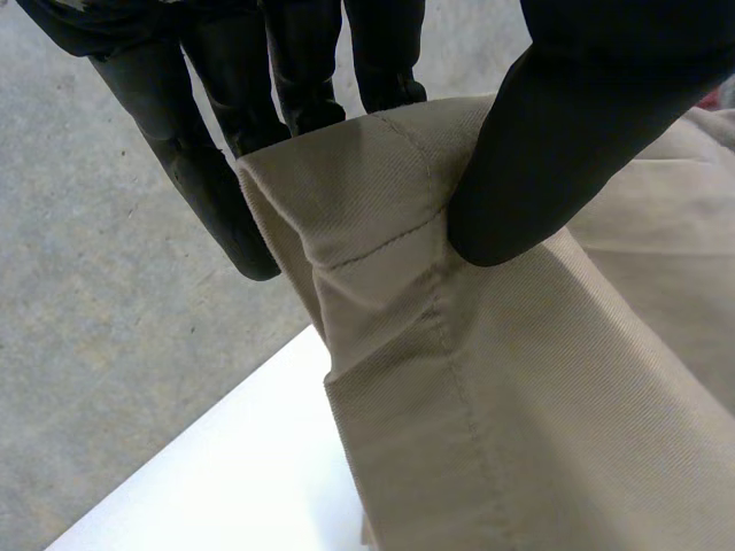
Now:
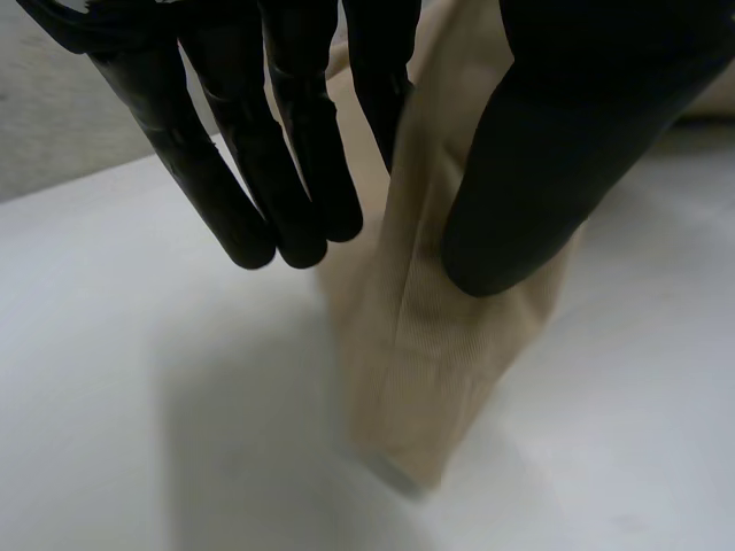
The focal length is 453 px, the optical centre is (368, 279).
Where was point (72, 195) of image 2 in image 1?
[262, 391]
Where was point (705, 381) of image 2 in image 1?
out of view
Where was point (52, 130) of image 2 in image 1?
[229, 340]
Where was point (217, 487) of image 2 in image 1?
out of view
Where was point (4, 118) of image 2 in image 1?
[197, 345]
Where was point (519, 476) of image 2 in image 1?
out of view
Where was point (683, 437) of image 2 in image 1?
out of view
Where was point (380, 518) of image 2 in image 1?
out of view
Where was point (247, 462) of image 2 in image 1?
out of view
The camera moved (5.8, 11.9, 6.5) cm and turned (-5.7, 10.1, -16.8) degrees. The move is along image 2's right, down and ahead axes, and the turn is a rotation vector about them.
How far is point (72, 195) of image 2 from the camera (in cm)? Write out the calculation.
Same point in image 1: (262, 391)
Lens distortion: small
Without the rotation = (262, 391) rotated by (5.7, -10.1, 16.8) degrees = (153, 302)
Shift in y = 302 − 195 = 107 px
Pixels from centre = 302 − 279 = 23 px
Depth = (focal length × move down − pixels from centre × move ahead) / shift = (453 × 11.9 − 23 × 6.5) / 107 = (5390.7 − 149.5) / 107 = 5241.2 / 107 = 49.0 cm
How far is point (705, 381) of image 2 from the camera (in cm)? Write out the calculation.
Same point in image 1: out of view, so can't triangulate
Depth ≈ 20.7 cm
